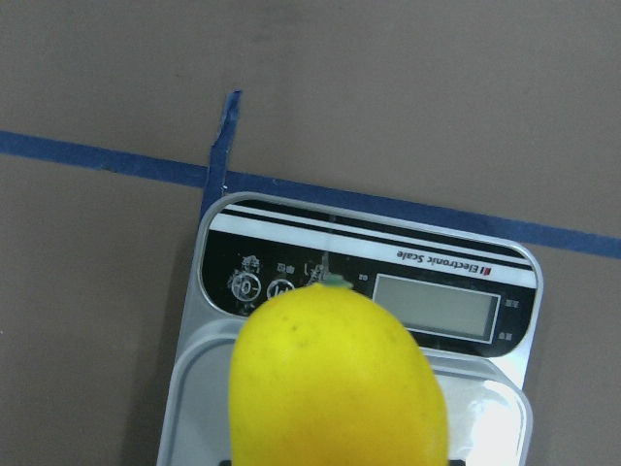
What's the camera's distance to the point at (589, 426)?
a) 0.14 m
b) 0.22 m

b) 0.22 m

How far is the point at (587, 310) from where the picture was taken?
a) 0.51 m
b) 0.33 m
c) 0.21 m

c) 0.21 m

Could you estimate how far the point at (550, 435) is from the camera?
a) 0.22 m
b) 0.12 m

a) 0.22 m

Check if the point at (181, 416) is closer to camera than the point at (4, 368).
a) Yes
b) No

a) Yes

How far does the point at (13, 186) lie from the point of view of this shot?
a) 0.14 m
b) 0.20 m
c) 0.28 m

b) 0.20 m

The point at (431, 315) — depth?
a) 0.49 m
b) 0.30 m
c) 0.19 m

c) 0.19 m

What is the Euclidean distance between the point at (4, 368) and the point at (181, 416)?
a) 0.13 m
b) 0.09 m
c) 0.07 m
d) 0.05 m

b) 0.09 m

